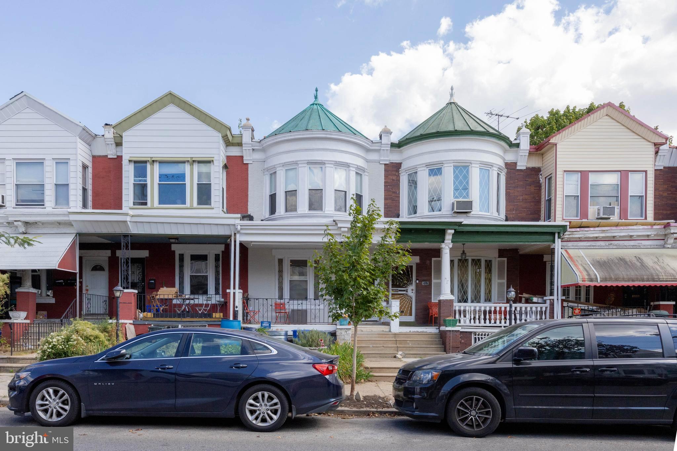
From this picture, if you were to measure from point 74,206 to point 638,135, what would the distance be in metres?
18.3

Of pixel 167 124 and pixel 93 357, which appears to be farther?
pixel 167 124

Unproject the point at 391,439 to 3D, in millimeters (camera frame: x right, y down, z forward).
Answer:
(716, 2914, 6824)

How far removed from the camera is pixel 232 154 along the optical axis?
17.2m

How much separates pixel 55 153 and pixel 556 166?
16.1 metres

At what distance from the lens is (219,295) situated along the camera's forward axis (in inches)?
644

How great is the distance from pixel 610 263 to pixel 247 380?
1140 cm

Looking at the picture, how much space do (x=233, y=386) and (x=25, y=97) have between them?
13.4m

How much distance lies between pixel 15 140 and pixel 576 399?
16821 mm

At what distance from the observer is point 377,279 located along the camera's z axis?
9.28 m

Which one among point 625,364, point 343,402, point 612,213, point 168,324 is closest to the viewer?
point 625,364

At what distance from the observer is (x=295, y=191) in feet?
53.5

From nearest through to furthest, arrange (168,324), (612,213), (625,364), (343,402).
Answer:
(625,364) → (343,402) → (168,324) → (612,213)

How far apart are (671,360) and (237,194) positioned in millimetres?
13285

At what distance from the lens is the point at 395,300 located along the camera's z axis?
14914mm

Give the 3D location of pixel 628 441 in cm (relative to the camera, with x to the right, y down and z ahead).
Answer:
(392, 293, 679)

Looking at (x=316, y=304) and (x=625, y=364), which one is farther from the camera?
(x=316, y=304)

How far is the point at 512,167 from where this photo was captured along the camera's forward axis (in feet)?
57.8

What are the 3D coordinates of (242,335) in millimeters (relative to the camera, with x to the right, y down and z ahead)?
(-1399, 1614, 7344)

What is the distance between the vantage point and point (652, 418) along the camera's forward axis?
268 inches

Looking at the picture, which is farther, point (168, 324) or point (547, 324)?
point (168, 324)

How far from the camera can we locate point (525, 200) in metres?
17.5

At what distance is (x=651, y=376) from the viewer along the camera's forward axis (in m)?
6.82
